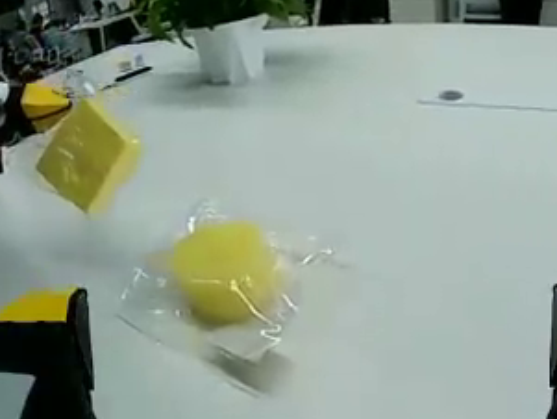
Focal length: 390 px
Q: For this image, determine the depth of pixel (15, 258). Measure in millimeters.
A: 385 mm.
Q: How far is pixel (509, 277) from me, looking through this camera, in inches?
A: 10.0 in.
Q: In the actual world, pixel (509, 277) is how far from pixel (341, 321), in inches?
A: 5.1 in.
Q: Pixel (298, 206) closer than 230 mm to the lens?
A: No.
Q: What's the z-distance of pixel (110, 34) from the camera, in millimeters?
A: 4940 mm.
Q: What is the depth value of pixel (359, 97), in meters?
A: 0.588 m.
